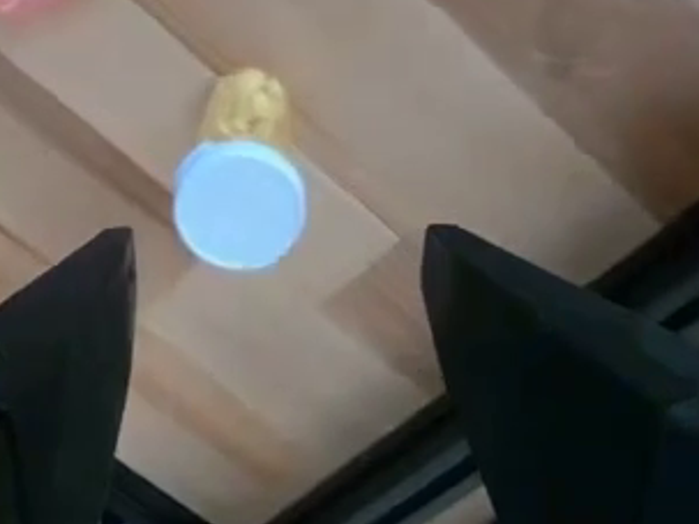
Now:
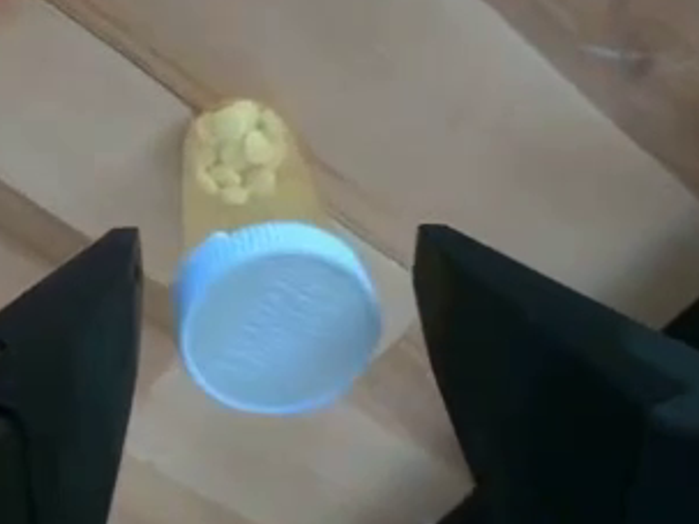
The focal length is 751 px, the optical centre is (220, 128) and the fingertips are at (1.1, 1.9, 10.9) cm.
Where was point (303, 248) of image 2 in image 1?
[254, 153]
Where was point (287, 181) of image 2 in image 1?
[280, 132]
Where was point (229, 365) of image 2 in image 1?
[202, 229]
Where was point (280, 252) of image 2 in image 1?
[239, 154]
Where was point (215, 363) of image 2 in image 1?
[195, 225]
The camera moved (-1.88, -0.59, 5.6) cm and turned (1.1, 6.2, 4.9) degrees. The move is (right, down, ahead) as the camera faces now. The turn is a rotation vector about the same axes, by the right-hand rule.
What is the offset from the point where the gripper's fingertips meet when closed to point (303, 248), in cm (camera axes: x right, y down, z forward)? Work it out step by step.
Match in image 1: (254, 153)
Lens distortion: small
Without the rotation = (254, 153) rotated by (-1.1, -6.2, -4.9) degrees = (175, 168)
Disparity in x = 175 − 303 = -128 px
Pixels from centre = 175 − 220 = -45 px
Depth = (focal length × move right − pixels from centre × move ahead) / disparity = (751 × (-1.88) − (-45) × 5.6) / (-128) = (-1411.88 − (-252)) / (-128) = -1159.88 / (-128) = 9.1 cm
Right of the camera = (x − centre x) × depth / focal length = (303 − 220) × 9.1 / 751 = 1.0 cm
Down from the camera = (y − centre y) × depth / focal length = (248 − 128) × 9.1 / 751 = 1.5 cm
From the fingertips = (right, down, depth) − fingertips = (1.0, 1.5, 9.1) − (1.1, 1.9, 10.9) = (-0.1, -0.4, -1.8) cm
Would the fingertips close on that exact spot? maybe
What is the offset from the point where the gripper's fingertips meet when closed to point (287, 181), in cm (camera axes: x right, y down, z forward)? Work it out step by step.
Match in image 1: (280, 132)
Lens distortion: small
Without the rotation = (280, 132) rotated by (-1.1, -6.2, -4.9) degrees = (199, 145)
Disparity in x = 199 − 287 = -88 px
Pixels from centre = 199 − 220 = -21 px
Depth = (focal length × move right − pixels from centre × move ahead) / disparity = (751 × (-1.88) − (-21) × 5.6) / (-88) = (-1411.88 − (-117.6)) / (-88) = -1294.28 / (-88) = 14.7 cm
Right of the camera = (x − centre x) × depth / focal length = (287 − 220) × 14.7 / 751 = 1.3 cm
Down from the camera = (y − centre y) × depth / focal length = (181 − 128) × 14.7 / 751 = 1.0 cm
From the fingertips = (right, down, depth) − fingertips = (1.3, 1.0, 14.7) − (1.1, 1.9, 10.9) = (0.2, -0.9, 3.8) cm
Would the fingertips close on that exact spot? no
